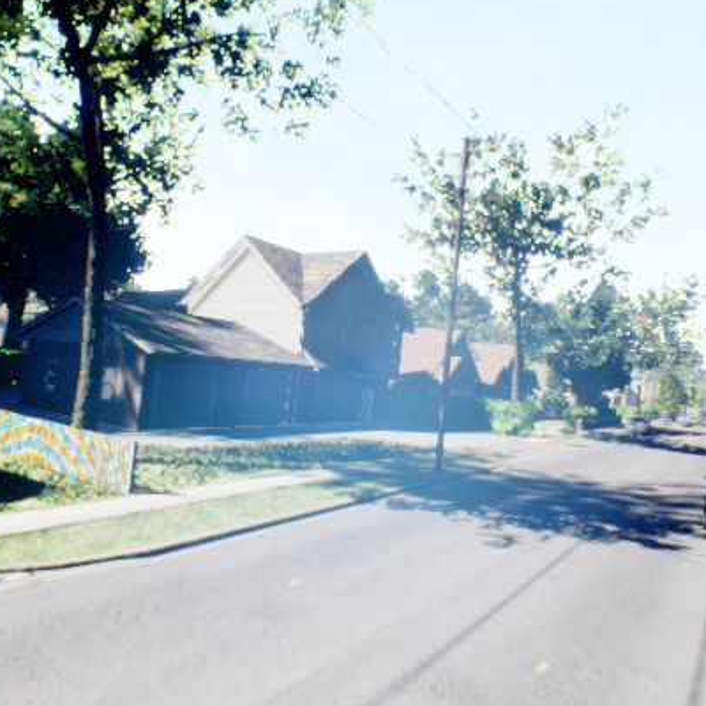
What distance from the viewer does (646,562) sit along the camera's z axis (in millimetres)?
11712

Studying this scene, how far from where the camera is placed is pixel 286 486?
1571 cm

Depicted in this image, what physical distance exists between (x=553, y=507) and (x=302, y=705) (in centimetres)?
1231

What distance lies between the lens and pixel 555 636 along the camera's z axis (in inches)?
310

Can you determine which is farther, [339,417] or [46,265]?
[46,265]

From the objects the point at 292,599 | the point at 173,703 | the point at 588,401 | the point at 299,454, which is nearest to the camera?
the point at 173,703

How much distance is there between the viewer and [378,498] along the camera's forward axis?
15.6 meters

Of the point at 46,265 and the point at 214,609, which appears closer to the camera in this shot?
the point at 214,609

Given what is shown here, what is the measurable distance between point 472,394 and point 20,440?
42.9 meters

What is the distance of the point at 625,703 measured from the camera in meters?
6.32

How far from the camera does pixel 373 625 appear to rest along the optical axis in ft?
25.5

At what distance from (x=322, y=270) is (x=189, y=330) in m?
10.5

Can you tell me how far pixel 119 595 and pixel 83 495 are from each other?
6.08m

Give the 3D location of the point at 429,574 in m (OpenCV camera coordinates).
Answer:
(1.37, 3.89, 9.93)

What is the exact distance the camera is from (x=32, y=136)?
19503 mm

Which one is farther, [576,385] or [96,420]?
[576,385]

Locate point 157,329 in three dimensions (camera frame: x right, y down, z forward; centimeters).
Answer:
(-921, -112, 2724)

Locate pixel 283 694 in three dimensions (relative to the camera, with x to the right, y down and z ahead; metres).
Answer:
(-0.71, 3.56, 5.99)

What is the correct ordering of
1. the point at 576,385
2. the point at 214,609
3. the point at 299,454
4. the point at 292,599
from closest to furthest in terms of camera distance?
the point at 214,609 → the point at 292,599 → the point at 299,454 → the point at 576,385

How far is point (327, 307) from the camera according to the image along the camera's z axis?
3502cm

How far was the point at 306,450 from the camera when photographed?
2281 centimetres

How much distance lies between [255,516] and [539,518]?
752 cm

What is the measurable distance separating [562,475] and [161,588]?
18009 millimetres
